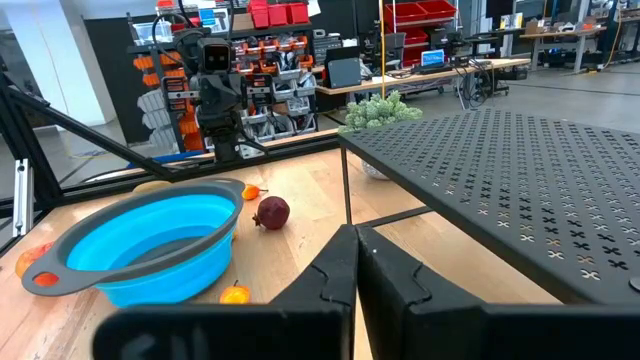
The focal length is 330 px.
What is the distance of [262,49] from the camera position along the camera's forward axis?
88.52 inches

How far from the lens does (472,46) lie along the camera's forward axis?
3272mm

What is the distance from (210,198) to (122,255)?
0.115m

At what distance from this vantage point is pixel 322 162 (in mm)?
585

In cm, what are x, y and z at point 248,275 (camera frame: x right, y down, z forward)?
(-7.6, 9.5, 33.4)

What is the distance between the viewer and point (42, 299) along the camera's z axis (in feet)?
1.088

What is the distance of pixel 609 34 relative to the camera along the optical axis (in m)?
3.947

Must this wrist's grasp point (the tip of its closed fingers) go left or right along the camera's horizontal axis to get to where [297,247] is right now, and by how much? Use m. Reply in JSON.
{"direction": "left", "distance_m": 0.038}

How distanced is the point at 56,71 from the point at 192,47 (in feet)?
13.868

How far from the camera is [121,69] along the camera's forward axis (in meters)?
3.510

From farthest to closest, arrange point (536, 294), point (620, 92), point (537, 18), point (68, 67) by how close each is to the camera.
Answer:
1. point (537, 18)
2. point (68, 67)
3. point (620, 92)
4. point (536, 294)

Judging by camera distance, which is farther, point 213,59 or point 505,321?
point 213,59

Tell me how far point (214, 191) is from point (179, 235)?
75 mm

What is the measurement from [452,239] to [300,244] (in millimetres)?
169

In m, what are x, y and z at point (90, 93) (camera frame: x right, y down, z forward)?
(-2.708, -1.051, 3.757)

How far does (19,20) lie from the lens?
3.367m

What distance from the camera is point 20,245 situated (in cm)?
42.8

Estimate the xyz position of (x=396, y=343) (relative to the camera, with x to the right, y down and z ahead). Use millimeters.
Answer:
(15, 32, 64)

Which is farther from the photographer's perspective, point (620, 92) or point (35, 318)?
point (620, 92)

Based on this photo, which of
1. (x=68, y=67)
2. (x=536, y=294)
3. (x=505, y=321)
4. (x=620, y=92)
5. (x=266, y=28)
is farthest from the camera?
(x=68, y=67)

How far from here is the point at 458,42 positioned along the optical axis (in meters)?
3.090

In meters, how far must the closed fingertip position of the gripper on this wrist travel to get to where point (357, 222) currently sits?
0.299

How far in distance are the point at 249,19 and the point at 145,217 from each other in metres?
2.167

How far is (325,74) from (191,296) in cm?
227.5

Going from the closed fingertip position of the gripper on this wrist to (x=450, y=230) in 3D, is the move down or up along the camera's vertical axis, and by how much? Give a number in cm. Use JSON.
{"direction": "down", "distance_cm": 3.6}

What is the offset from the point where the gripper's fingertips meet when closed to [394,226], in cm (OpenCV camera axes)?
(7.7, 3.3, 27.9)

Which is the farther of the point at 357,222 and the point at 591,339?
the point at 357,222
